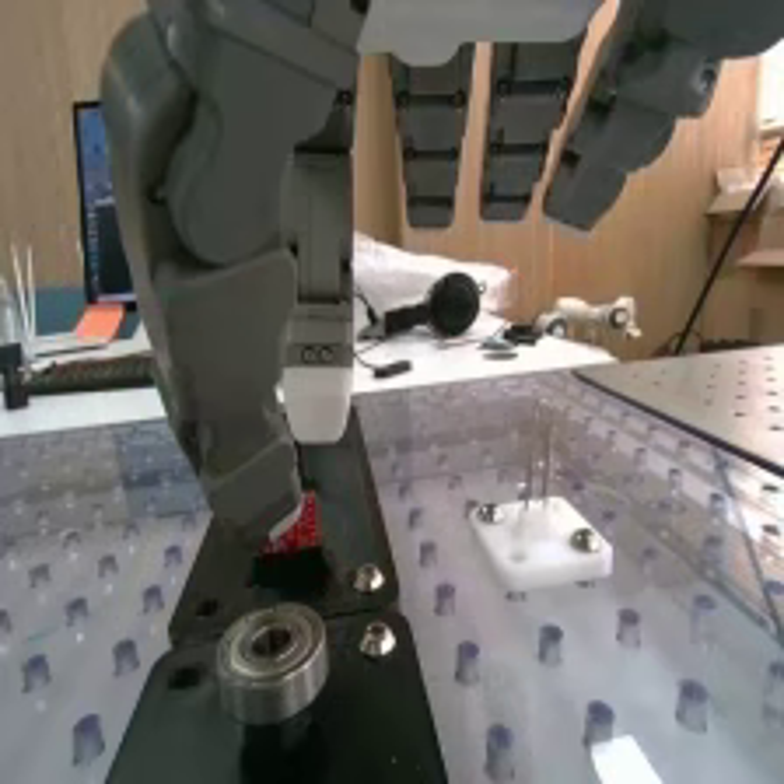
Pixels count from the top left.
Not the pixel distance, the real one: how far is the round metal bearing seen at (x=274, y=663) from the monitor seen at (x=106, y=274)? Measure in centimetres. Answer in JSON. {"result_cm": 104.3}
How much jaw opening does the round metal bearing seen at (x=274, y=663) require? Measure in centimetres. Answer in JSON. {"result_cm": 2.2}
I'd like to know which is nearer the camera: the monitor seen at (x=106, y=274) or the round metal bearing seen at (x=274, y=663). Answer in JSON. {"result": "round metal bearing"}
